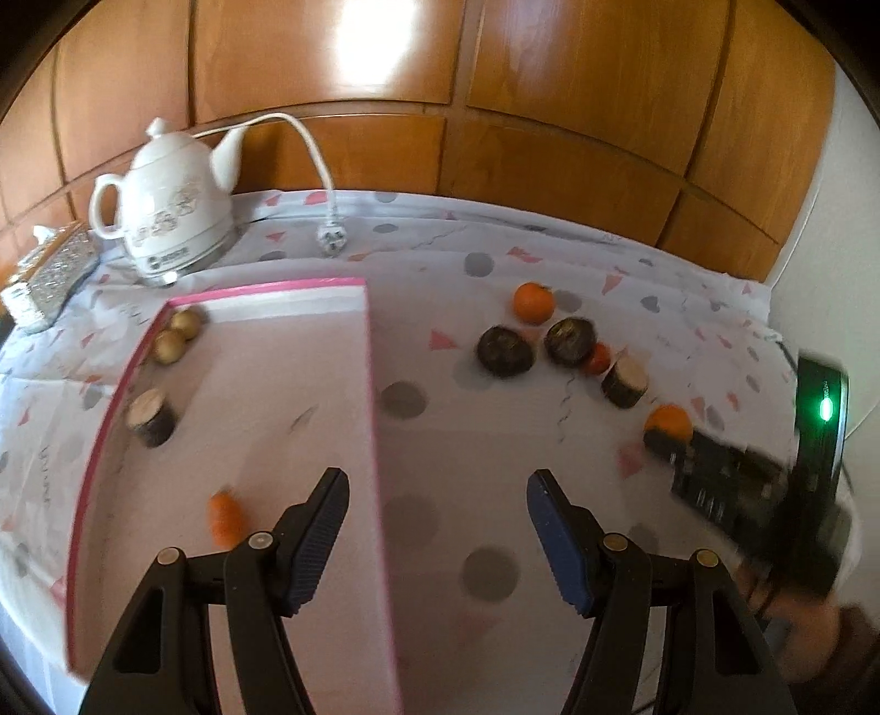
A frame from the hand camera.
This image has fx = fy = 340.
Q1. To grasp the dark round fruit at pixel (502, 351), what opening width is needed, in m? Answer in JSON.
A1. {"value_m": 0.041}

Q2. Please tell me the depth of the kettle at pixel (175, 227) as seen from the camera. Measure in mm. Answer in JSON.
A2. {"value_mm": 250}

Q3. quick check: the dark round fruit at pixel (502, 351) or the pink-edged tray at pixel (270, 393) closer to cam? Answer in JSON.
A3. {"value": "pink-edged tray"}

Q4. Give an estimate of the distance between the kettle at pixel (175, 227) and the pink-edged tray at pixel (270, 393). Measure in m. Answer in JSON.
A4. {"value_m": 0.244}

